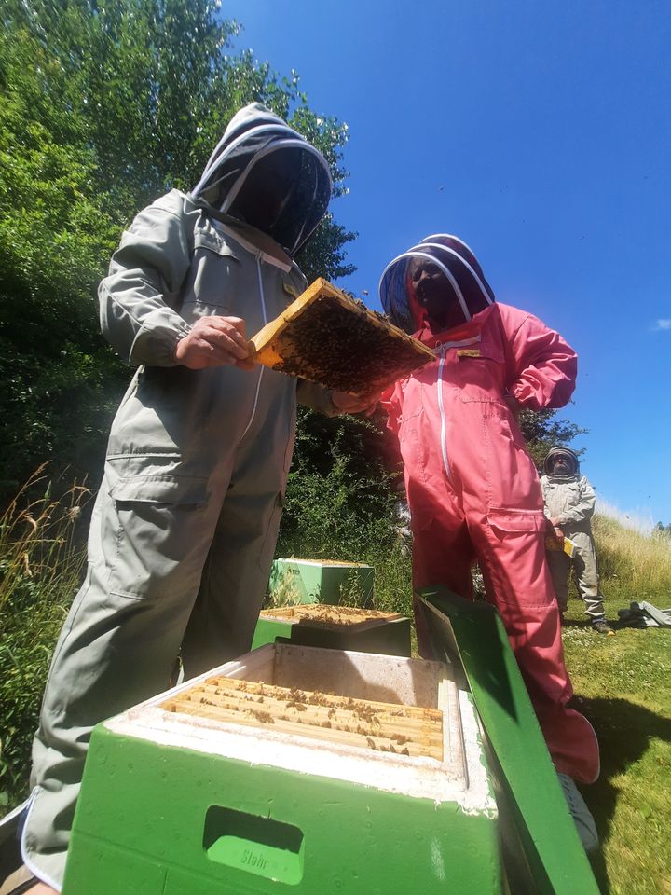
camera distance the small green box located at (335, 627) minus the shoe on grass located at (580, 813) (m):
0.40
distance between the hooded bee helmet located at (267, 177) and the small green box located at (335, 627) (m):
1.29
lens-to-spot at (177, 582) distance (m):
1.04
